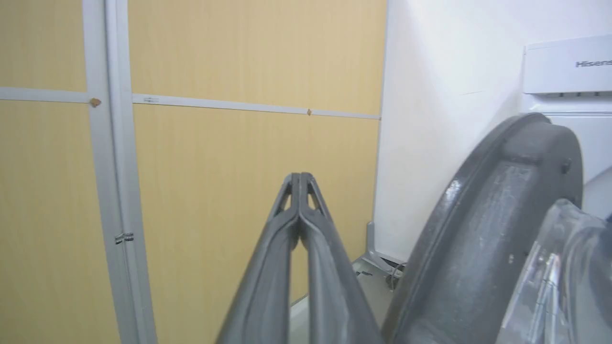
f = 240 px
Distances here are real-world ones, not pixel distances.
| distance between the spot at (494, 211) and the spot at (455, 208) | 1.1 inches |
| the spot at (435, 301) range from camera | 5.8 inches |
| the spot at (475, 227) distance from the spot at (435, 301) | 2.2 inches |
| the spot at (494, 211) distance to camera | 6.2 inches |
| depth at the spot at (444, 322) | 5.6 inches |
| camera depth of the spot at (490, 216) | 6.1 inches |
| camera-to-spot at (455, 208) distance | 6.2 inches |
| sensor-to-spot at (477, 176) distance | 6.5 inches |
